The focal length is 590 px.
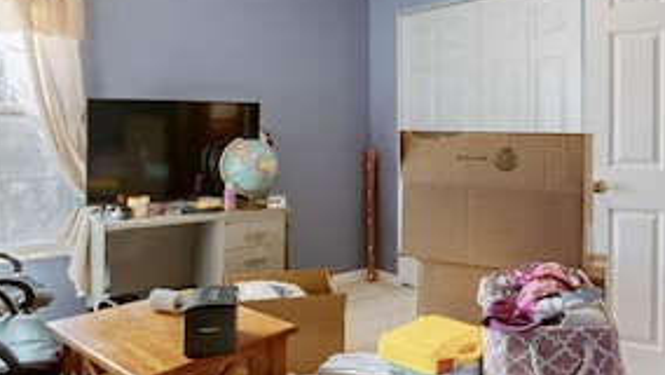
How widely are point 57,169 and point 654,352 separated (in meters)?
3.16

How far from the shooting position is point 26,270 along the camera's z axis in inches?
137

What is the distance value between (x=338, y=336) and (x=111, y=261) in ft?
4.81

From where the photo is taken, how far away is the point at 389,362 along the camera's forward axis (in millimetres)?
1706

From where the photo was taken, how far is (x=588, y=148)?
1.61 meters

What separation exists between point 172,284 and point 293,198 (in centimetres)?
104

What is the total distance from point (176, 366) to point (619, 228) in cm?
197

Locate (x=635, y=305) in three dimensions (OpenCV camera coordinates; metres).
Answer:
(1.38, 0.53, 2.62)

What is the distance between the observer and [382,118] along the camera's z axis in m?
4.61

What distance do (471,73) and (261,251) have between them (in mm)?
1786

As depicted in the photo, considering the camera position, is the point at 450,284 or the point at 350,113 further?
the point at 350,113

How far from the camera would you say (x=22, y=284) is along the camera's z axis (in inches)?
99.3

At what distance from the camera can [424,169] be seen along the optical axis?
1.89 m

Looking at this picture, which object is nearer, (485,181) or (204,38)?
(485,181)

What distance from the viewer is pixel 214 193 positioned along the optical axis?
12.4ft

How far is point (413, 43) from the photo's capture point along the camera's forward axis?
4.27 meters

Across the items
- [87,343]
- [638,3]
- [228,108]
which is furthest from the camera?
[228,108]

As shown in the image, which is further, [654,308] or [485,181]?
[654,308]

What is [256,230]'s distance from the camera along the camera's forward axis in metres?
3.63

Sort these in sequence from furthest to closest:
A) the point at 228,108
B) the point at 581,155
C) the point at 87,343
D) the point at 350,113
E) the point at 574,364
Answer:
the point at 350,113
the point at 228,108
the point at 87,343
the point at 581,155
the point at 574,364

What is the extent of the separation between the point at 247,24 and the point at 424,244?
2637 mm

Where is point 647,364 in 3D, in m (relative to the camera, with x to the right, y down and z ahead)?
(1.41, 0.78, 2.60)

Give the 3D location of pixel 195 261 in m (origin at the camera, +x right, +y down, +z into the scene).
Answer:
(-0.82, 0.43, 3.87)
